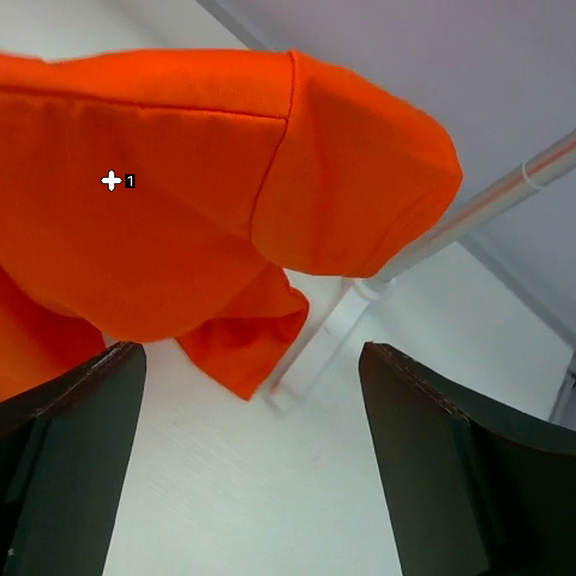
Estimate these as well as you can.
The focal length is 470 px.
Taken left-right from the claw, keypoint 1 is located 5.5 cm left.
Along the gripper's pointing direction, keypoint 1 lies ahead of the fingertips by 6.9 cm.
